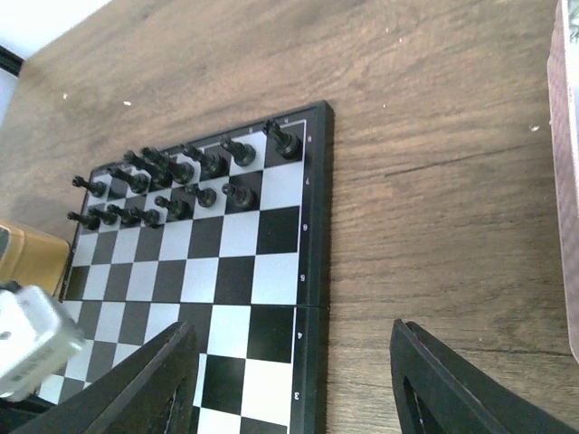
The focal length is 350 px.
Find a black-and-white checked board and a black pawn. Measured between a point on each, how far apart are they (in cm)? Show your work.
Black-and-white checked board: pixel (240, 273), depth ≈ 23.8 cm
Black pawn: pixel (244, 153), depth ≈ 25.6 cm
Difference in the image plane ≈ 8.4 cm
Depth difference = 25.6 − 23.8 = 1.8 cm
Total distance = √(difference in the image plane² + depth difference²) = √(8.4² + 1.8²) = 8.6 cm
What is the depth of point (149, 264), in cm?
28.6
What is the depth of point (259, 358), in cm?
21.1
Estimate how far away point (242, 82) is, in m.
0.325
